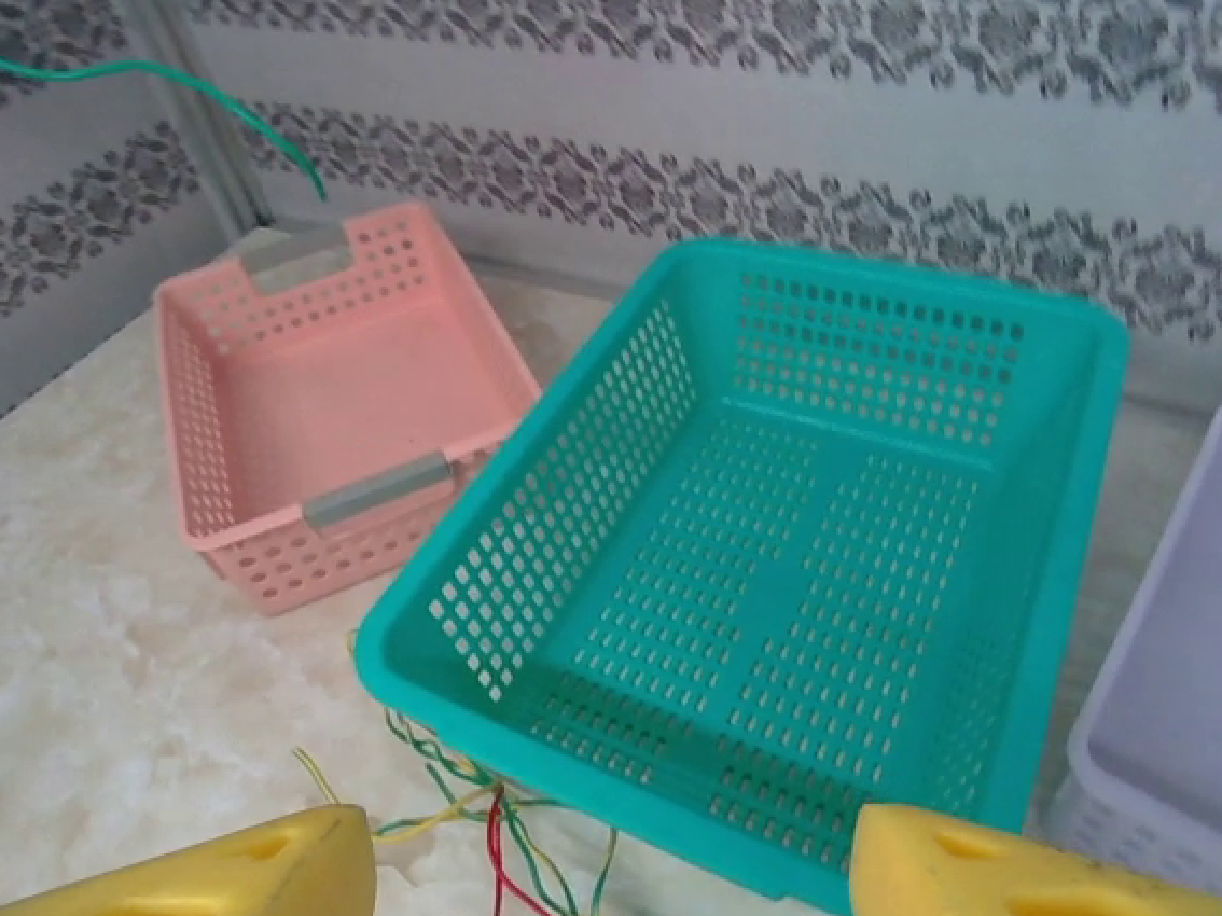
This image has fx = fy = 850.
* **less depth (the pink basket @ <345, 378> vs the teal basket @ <748, 593>):** The teal basket.
* **the teal basket @ <748, 593> est. width:** 26 cm.
